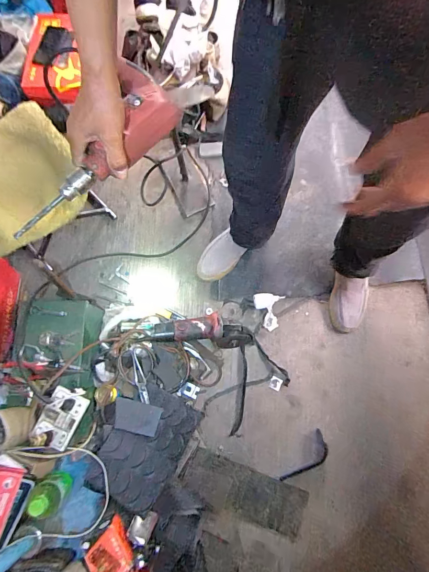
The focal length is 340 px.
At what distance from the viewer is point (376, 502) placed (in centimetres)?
83.7

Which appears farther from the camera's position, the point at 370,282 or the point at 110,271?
the point at 110,271

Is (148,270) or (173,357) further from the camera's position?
(148,270)

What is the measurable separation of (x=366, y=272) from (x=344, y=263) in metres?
0.06

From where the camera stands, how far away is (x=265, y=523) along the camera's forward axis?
2.616 feet

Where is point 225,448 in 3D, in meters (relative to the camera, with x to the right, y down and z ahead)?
(0.028, 0.408, 0.850)

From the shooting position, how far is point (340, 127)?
3.502 ft

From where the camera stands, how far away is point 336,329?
93.7 centimetres

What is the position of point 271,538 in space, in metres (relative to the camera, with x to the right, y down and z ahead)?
(0.133, 0.585, 0.785)

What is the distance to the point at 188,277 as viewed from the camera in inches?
39.50

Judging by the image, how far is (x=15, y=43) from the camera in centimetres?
103.3

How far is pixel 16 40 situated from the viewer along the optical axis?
103.3 cm

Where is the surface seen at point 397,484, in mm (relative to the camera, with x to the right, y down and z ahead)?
(454, 493, 843)

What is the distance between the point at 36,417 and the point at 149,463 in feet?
0.88

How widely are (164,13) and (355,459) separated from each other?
54.85 inches

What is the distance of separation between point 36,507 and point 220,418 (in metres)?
0.43

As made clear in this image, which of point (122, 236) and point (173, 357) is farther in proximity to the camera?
point (122, 236)

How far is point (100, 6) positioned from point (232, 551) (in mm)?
999

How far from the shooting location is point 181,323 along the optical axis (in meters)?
0.88

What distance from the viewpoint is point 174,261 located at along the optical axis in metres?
1.03

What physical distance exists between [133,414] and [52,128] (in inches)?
29.07
